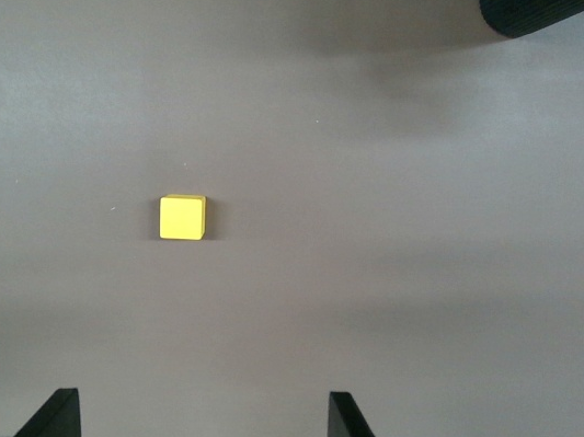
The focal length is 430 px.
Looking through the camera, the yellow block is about 51 cm away.
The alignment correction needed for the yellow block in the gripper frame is 5 cm left and 6 cm up.
